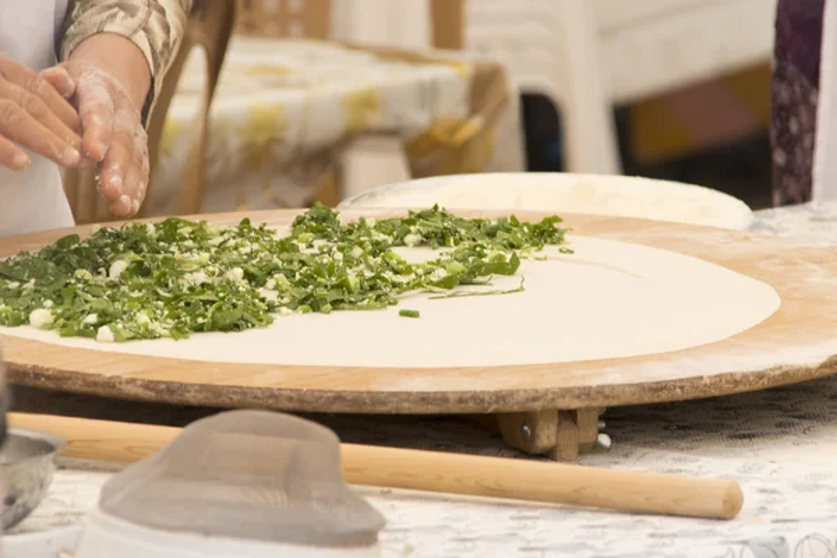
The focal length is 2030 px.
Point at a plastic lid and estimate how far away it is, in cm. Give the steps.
Location: (247, 486)
Endpoints: (113, 477), (381, 516)
Size in pixels = √((381 - 113)² + (516 - 477)²) = 271 px
Physical size ≈ 17.3 cm
Distance from the camera = focal length × physical size / size in pixels = 2030 × 17.3 / 271 = 129.6 cm
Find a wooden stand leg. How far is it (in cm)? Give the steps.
Location: (551, 431)
Endpoints: (500, 431), (597, 433)
Size in pixels = √((597 - 500)² + (433 - 431)²) = 97 px
Physical size ≈ 7.8 cm
Distance from the camera = focal length × physical size / size in pixels = 2030 × 7.8 / 97 = 163.2 cm
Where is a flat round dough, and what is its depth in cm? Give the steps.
Location: (564, 195)
Endpoints: (343, 201), (745, 204)
Size in pixels = √((745 - 343)² + (204 - 201)²) = 402 px
Physical size ≈ 52.2 cm
Distance from the camera = focal length × physical size / size in pixels = 2030 × 52.2 / 402 = 263.6 cm
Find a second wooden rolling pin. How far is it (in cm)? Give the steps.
Location: (438, 469)
Endpoints: (9, 419), (740, 502)
Size in pixels = √((740 - 9)² + (502 - 419)²) = 736 px
Physical size ≈ 53.4 cm
Distance from the camera = focal length × physical size / size in pixels = 2030 × 53.4 / 736 = 147.3 cm
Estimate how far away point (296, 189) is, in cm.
387.0
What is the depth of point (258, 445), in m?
1.309
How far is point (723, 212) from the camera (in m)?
2.495
